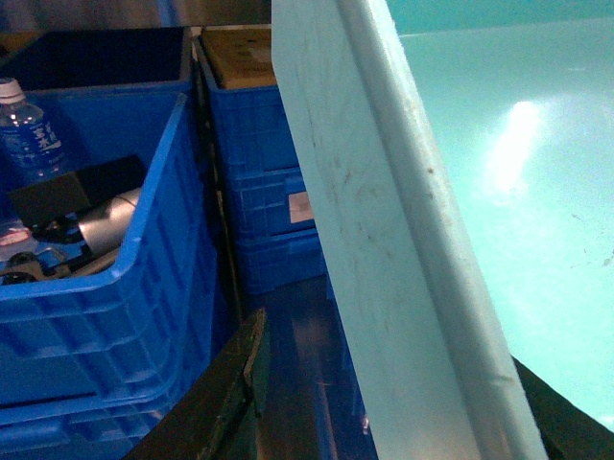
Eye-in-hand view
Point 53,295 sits 11 in from the camera.
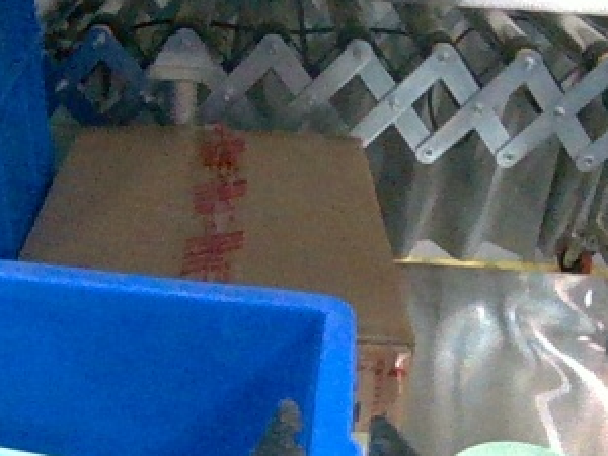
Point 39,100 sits 36 in from the camera.
